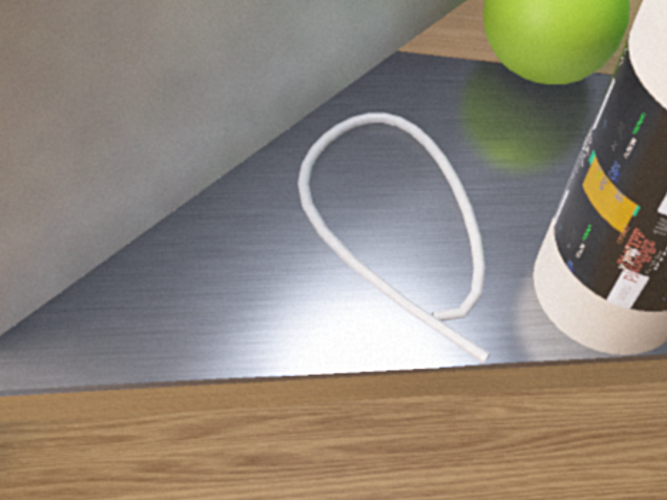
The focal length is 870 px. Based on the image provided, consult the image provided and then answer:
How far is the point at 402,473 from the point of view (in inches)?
43.42

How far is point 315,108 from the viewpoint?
0.48 meters

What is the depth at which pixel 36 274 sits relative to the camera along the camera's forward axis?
38.8 centimetres

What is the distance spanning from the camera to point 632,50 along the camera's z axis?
297mm

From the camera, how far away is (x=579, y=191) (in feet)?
1.16

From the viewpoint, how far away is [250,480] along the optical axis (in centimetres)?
109.3

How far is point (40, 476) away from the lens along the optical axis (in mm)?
1089

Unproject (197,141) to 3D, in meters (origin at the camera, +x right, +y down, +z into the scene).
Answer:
(-0.064, -0.051, 0.416)

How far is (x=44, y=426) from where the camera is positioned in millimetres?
1125

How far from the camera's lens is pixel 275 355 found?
0.40 metres
